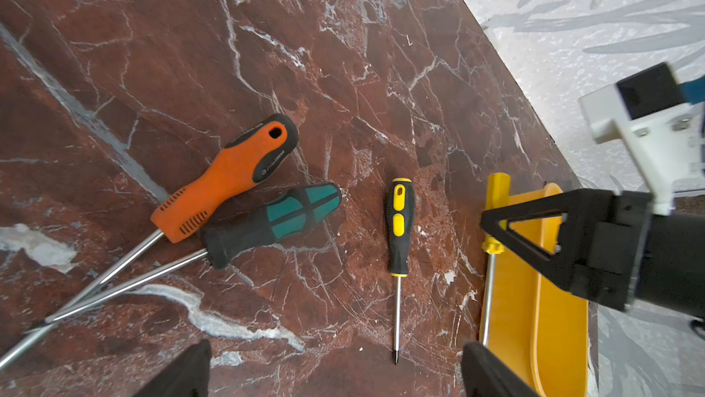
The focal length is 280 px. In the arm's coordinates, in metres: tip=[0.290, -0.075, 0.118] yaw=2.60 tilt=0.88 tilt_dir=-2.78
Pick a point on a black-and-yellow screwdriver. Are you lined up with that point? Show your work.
Black-and-yellow screwdriver: at (401, 200)
Where the gripper would land if it went straight down: (232, 308)
Offset right in the image ≈ 0.137 m
Offset up in the image ≈ 0.075 m
Image right, in the arm's axes = (cos(yaw), sin(yaw)) = (cos(2.60), sin(2.60)) = (-0.857, 0.516)
Image up, in the arm's axes = (-sin(yaw), cos(yaw)) = (-0.516, -0.857)
Move = offset right * image right + offset up * image up = 0.137 * (-0.857, 0.516) + 0.075 * (-0.516, -0.857) = (-0.156, 0.006) m
Goal = tip + move = (0.290, -0.075) + (-0.156, 0.006) = (0.134, -0.069) m
Length of the move = sqrt((-0.156)^2 + 0.006^2) = 0.156 m
Lined up (within 0.02 m)? 0.156 >= 0.02, so no
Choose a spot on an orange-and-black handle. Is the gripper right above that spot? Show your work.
Orange-and-black handle: at (247, 160)
Where the gripper would land if it went straight down: (232, 308)
Offset right in the image ≈ -0.006 m (measured parallel to the ground, though from here the point appears right of the landing spot)
Offset up in the image ≈ 0.083 m
Image right, in the arm's axes = (cos(yaw), sin(yaw)) = (cos(2.60), sin(2.60)) = (-0.857, 0.516)
Image up, in the arm's axes = (-sin(yaw), cos(yaw)) = (-0.516, -0.857)
Move = offset right * image right + offset up * image up = -0.006 * (-0.857, 0.516) + 0.083 * (-0.516, -0.857) = (-0.038, -0.074) m
Goal = tip + move = (0.290, -0.075) + (-0.038, -0.074) = (0.252, -0.149) m
Length of the move = sqrt((-0.038)^2 + (-0.074)^2) = 0.083 m
Lined up (within 0.02 m)? 0.083 >= 0.02, so no
